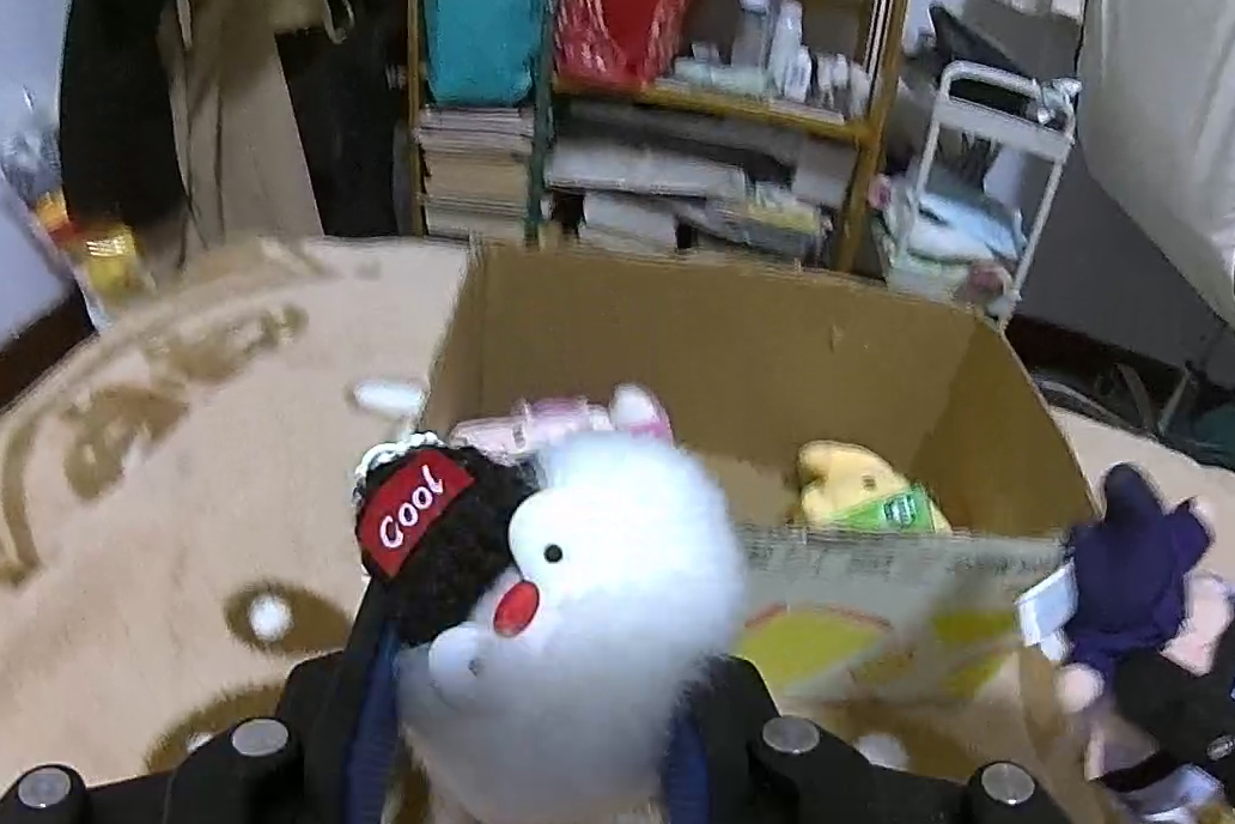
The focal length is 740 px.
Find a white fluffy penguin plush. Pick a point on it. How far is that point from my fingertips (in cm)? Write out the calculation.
Where the fingertips would meet: pixel (521, 599), depth ≈ 13.1 cm
White fluffy penguin plush: pixel (536, 709), depth ≈ 9.1 cm
Ahead = object depth - fingertip depth = 9.1 - 13.1 = -4.0 cm
Right of the fingertips ≈ 0.2 cm
Down from the fingertips ≈ 0.5 cm
Straight-line distance = √(ahead² + right² + down²) = √((-4.0)² + 0.2² + 0.5²) = 4.0 cm
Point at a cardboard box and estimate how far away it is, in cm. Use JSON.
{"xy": [762, 363], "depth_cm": 33.1}
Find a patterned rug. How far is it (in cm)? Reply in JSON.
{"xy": [58, 600], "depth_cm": 27.4}
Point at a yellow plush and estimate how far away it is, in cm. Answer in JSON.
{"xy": [843, 476], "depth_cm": 31.2}
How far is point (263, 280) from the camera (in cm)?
53.3
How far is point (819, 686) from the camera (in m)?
0.256
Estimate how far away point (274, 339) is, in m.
0.458
